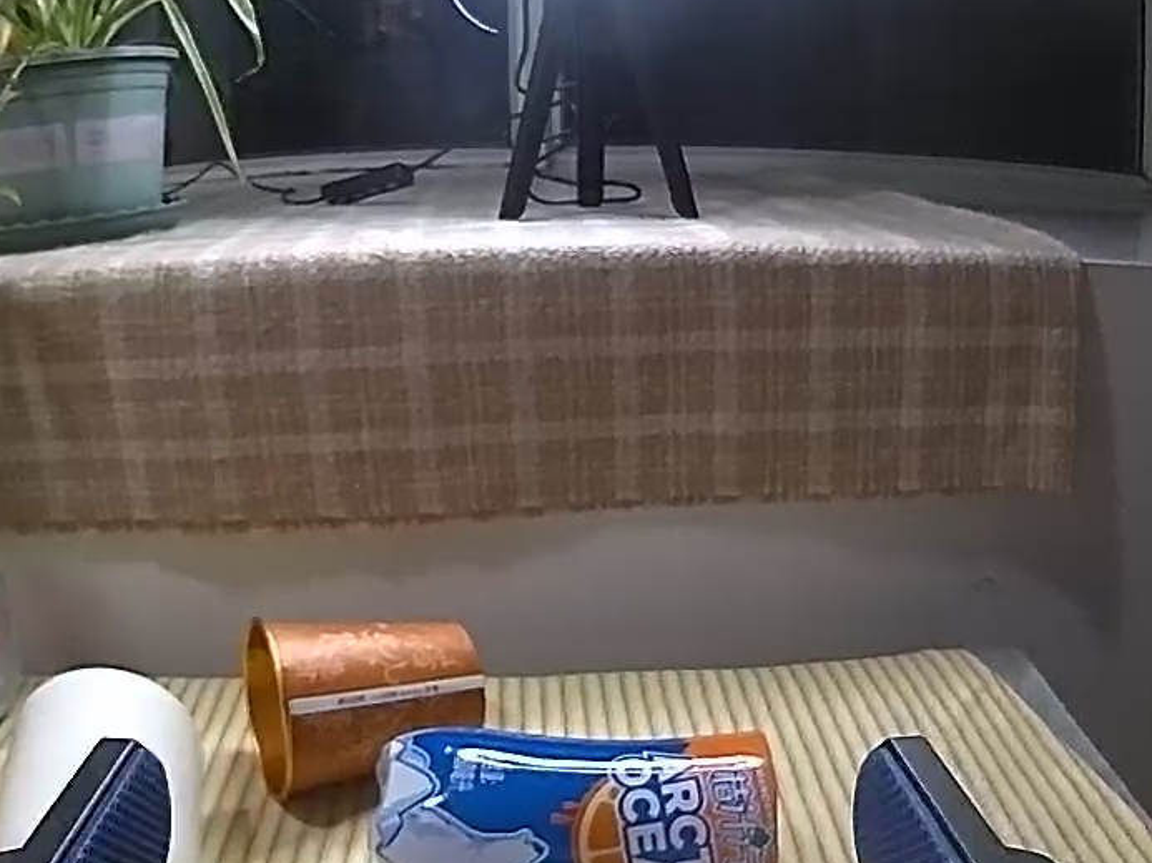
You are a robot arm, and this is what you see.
<question>Is the copper cup at pixel (333,692) under 30 mm across?</question>
<answer>no</answer>
<question>Is the potted plant farther from or closer to the camera than the white cup at pixel (83,707)? State which.</question>
<answer>farther</answer>
<question>In the wrist camera image, which vertical direction is the white cup at pixel (83,707) from the potted plant? Reply with down or up.</question>
<answer>down</answer>
<question>For the white cup at pixel (83,707), the stationary target, which direction must the copper cup at pixel (333,692) be moved horizontally in the image?</question>
<answer>left</answer>
<question>To get the potted plant to the copper cup at pixel (333,692), which way does it have to go in the frame: down or up?</question>
<answer>down</answer>
<question>Taking the potted plant as the fixed target, in which direction, right or left, must the copper cup at pixel (333,692) travel within the frame?</question>
<answer>left</answer>
